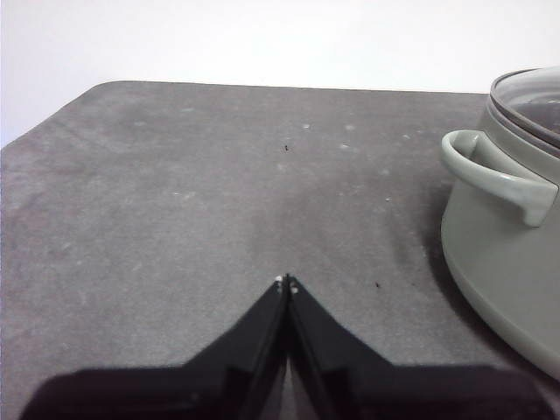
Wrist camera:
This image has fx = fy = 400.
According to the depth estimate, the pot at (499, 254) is 232 mm from the camera.
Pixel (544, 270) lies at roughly 207 mm from the camera.
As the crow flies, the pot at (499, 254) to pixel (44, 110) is 803 mm.
